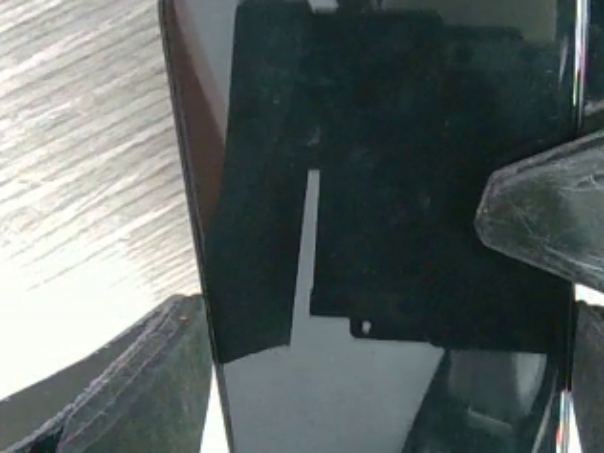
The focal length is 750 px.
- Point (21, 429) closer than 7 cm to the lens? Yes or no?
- No.
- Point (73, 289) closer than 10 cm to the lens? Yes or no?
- No.
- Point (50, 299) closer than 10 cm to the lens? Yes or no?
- No.
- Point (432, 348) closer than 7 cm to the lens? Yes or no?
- No.
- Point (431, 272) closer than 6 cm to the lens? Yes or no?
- No.
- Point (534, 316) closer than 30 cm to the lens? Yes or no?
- Yes.
